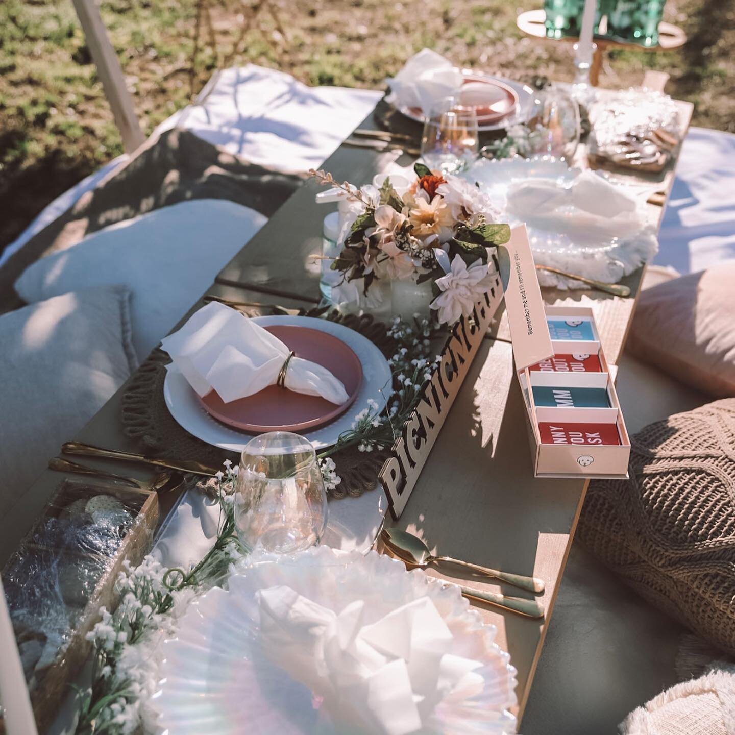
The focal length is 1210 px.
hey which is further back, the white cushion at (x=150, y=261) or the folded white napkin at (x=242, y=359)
The white cushion
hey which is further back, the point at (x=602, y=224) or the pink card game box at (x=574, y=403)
The point at (x=602, y=224)
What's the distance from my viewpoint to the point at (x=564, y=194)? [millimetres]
1666 mm
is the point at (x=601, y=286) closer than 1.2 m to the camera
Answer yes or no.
No
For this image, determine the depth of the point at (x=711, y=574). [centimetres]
140.2 cm
